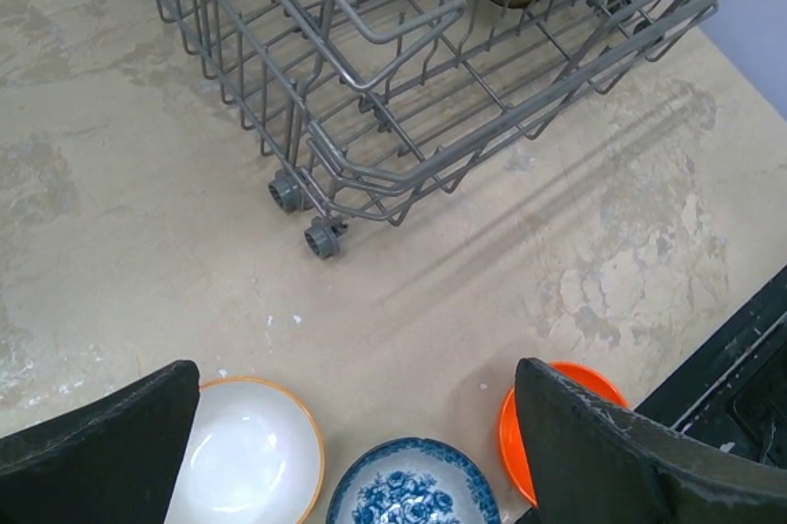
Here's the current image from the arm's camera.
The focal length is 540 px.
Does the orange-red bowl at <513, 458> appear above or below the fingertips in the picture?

below

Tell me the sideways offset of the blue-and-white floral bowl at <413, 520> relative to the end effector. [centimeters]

2.9cm to the right

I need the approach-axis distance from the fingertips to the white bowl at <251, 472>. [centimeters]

7.3cm

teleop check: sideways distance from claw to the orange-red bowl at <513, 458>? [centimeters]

10.4cm to the right

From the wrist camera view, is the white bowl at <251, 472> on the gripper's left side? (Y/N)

Y

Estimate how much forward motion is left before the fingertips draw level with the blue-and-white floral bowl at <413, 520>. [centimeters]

5.3cm

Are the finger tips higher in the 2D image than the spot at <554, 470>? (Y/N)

Y

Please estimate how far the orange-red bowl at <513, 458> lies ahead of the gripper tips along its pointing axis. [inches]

3.5in

